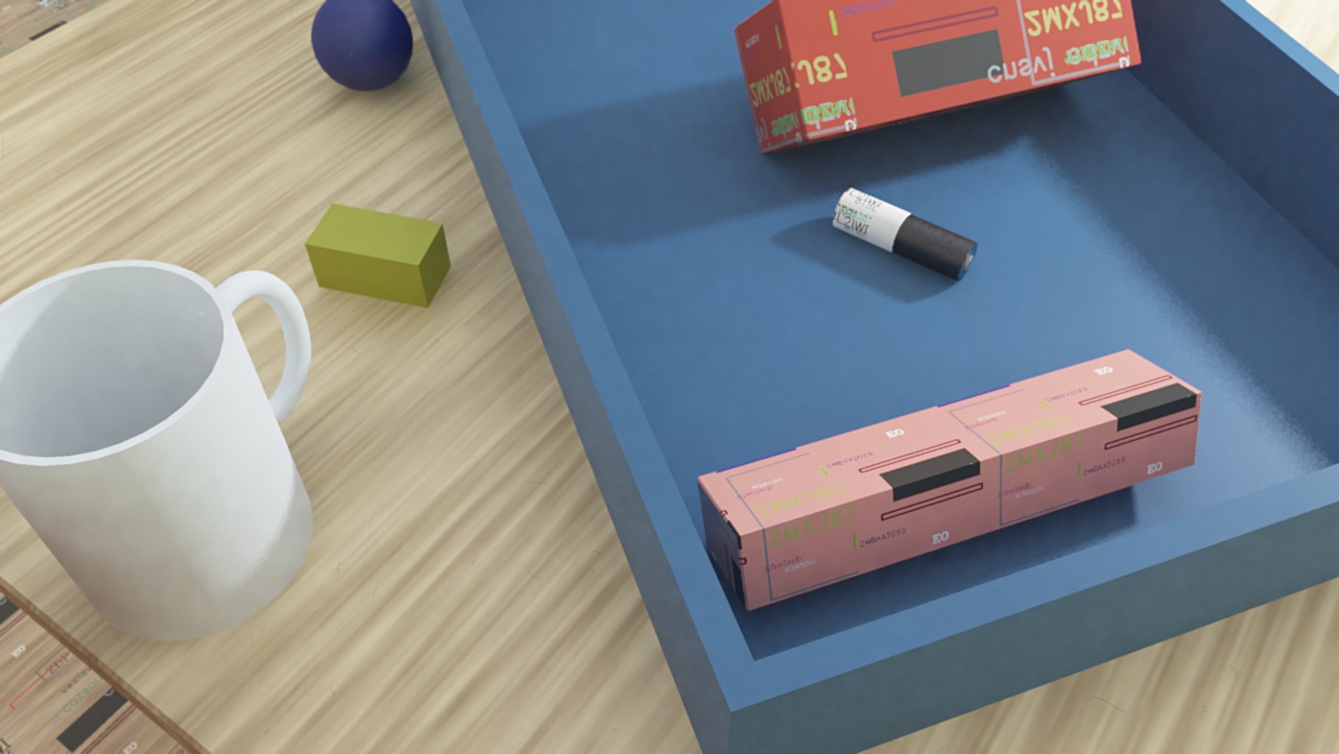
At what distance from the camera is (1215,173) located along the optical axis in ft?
2.016

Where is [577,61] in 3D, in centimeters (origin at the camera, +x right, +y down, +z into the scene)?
(-5.5, -18.9, 68.1)

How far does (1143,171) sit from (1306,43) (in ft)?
0.612

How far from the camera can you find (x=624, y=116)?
646mm

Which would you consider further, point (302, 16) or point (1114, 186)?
point (302, 16)

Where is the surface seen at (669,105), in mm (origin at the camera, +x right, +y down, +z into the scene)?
(0, -156, 653)

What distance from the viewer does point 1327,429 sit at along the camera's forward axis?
50.1cm

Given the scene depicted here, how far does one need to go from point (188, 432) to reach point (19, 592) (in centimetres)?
14.8

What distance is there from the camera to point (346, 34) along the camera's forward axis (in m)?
0.622

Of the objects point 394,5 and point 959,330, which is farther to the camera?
point 394,5

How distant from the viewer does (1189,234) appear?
0.583 metres

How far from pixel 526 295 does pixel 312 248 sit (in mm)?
104

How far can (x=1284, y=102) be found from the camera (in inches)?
22.52

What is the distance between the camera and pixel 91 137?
25.08 inches

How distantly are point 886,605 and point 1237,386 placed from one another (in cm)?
20.7

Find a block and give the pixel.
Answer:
(379, 255)

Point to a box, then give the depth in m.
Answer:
[944,475], 0.426 m

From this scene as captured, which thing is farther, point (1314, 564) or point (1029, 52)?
point (1029, 52)

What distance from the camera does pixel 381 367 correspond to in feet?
1.728
